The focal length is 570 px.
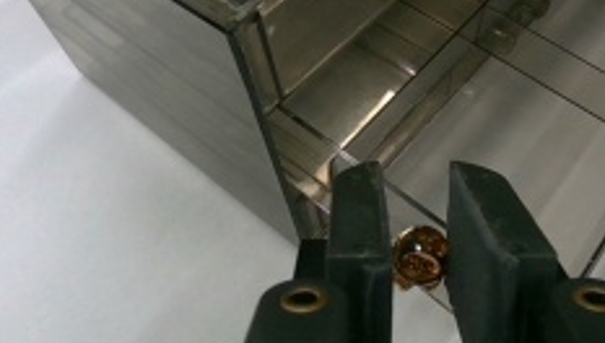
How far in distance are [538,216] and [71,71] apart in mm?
202

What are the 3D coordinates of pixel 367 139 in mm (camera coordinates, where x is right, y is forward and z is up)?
(24, 207, 12)

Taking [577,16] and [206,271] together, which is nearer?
[206,271]

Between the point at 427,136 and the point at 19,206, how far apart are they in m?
0.155

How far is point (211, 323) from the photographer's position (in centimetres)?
18.8

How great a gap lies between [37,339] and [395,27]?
0.579 ft

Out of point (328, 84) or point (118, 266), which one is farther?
point (328, 84)

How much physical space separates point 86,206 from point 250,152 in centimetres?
9.6

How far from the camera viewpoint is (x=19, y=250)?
213 mm

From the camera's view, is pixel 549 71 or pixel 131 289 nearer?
pixel 131 289

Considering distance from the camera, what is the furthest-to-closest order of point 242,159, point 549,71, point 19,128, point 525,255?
1. point 19,128
2. point 549,71
3. point 242,159
4. point 525,255

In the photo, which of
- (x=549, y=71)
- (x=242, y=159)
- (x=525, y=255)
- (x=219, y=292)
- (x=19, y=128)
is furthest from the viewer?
(x=19, y=128)

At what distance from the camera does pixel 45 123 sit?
0.242 m

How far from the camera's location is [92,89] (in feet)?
0.814

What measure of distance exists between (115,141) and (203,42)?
0.414 ft

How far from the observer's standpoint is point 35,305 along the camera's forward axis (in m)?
0.201

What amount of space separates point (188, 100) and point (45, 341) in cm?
9.7

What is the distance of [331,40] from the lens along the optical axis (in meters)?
0.137

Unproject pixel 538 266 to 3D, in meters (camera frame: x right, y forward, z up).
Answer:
(0.029, 0.065, -0.011)

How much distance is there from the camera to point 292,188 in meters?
0.158

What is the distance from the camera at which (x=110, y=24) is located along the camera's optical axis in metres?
0.162

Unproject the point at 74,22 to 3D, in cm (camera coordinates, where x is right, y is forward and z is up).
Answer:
(-7.3, 19.1, 4.8)

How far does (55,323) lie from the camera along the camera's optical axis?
0.643 feet
